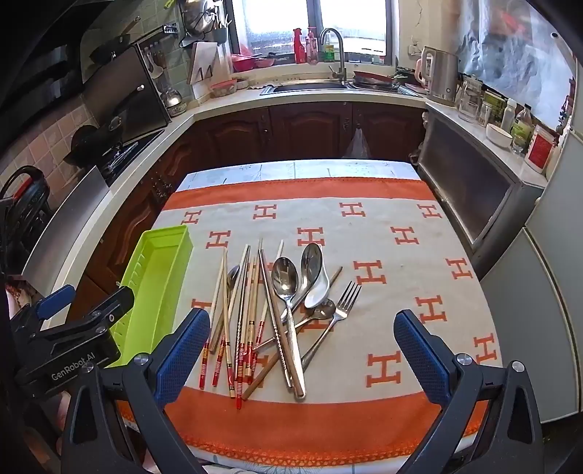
Between the spot at pixel 334,309 and the spot at pixel 154,356, the nearer to the camera turns out to be the spot at pixel 154,356.
The camera depth at the spot at pixel 312,73 is 108.2 centimetres.
The spot at pixel 182,117 is at a depth of 80.3 centimetres.
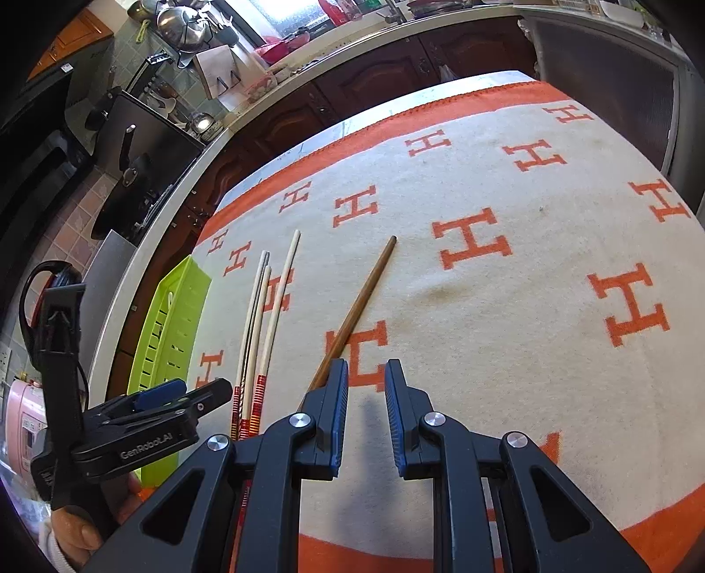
Between the spot at pixel 502,119 and the spot at pixel 139,253, the nearer to the camera turns out to be the spot at pixel 502,119.
The camera depth at the spot at pixel 542,399 is 10.4 centimetres.
The spot at pixel 517,235 is at a depth of 15.1 centimetres.
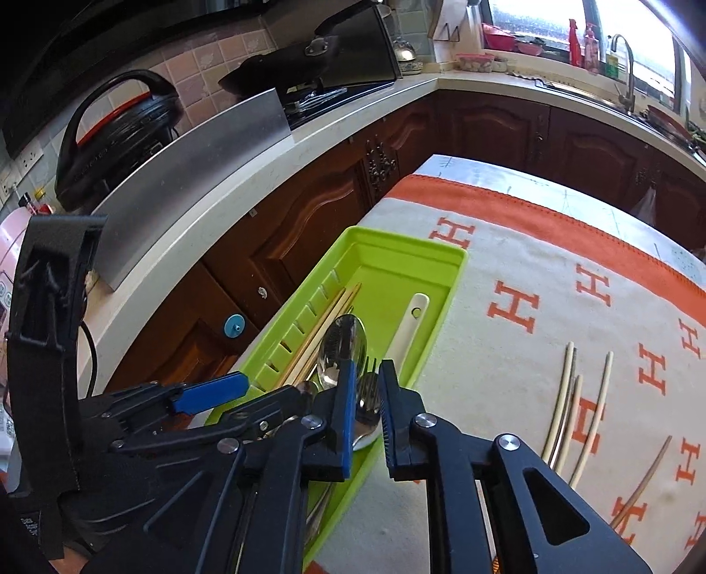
Between the spot at pixel 191,244 and the spot at pixel 248,187, the nearer to the camera turns out to be the spot at pixel 191,244.
The camera depth at the spot at pixel 492,155 is 71.1 centimetres.
The spot at pixel 218,92 is at a depth of 56.9 centimetres.
